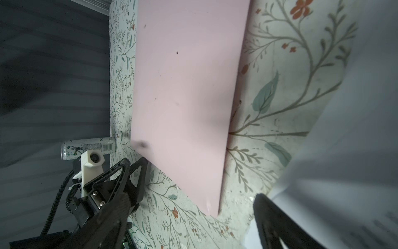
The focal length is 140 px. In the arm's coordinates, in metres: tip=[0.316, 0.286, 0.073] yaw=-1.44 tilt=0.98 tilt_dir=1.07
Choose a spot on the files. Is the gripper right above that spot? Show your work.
Files: pixel (355, 161)
Going straight down, the gripper lands at: (239, 179)
Offset right in the picture ≈ 0.073 m
Offset up in the picture ≈ 0.029 m
Picture right, in the arm's axes = (cos(yaw), sin(yaw)) = (cos(-1.44), sin(-1.44)) = (0.130, -0.991)
Picture up, in the arm's axes = (-sin(yaw), cos(yaw)) = (0.991, 0.130)
Move = offset right × picture right + offset up × picture up = 0.073 × (0.130, -0.991) + 0.029 × (0.991, 0.130) = (0.038, -0.069) m
Target = tip + move = (0.316, 0.286) + (0.038, -0.069) = (0.354, 0.217) m
Distance to move = √(0.038² + (-0.069)²) = 0.079 m
Lined up (within 0.02 m)? 0.079 ≥ 0.02, so no
